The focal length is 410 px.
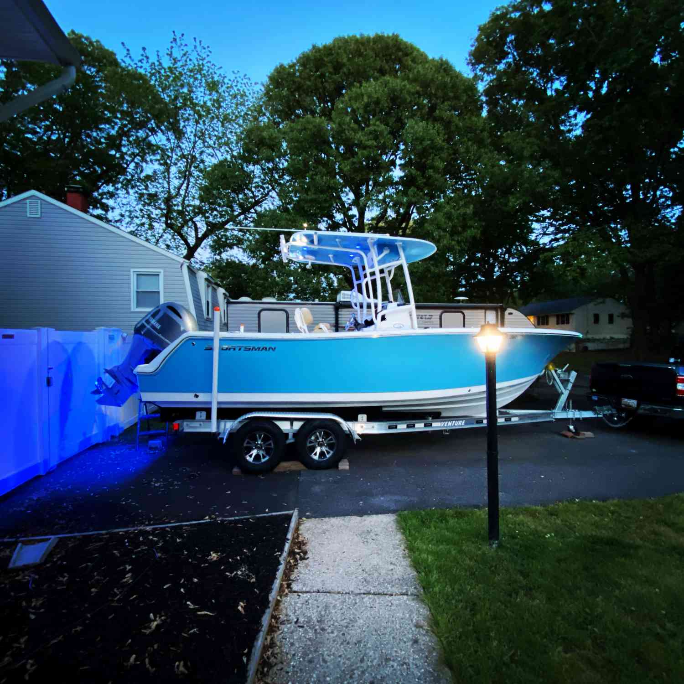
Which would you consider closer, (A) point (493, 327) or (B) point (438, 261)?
(A) point (493, 327)

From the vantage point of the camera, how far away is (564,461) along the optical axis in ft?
18.9

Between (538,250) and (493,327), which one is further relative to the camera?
(538,250)

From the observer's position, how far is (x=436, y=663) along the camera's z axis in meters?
2.16

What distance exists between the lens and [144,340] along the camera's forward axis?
5.51 meters

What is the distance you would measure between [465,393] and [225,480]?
11.6 feet

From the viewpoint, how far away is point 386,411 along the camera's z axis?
627 centimetres

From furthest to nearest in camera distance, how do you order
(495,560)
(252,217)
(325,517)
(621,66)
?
1. (252,217)
2. (621,66)
3. (325,517)
4. (495,560)

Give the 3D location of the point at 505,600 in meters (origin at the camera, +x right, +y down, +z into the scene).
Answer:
(1.04, 1.64, 2.62)

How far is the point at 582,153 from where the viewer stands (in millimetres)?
14664

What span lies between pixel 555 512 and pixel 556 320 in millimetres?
48386

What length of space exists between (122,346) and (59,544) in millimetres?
5090

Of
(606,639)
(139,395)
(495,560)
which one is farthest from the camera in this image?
(139,395)

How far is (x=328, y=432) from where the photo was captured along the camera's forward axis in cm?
565

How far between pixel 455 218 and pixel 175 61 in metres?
19.6

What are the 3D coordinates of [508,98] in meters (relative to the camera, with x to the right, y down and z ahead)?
(6.91, -10.10, 17.12)

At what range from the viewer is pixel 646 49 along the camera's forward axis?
13047 mm

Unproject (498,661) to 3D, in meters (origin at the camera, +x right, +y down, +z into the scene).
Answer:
(0.81, 1.65, 2.14)

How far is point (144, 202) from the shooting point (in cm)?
2311

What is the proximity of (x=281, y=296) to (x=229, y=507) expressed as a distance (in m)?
11.1

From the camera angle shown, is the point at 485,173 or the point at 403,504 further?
the point at 485,173

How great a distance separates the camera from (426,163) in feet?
47.6

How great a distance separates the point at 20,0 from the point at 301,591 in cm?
397
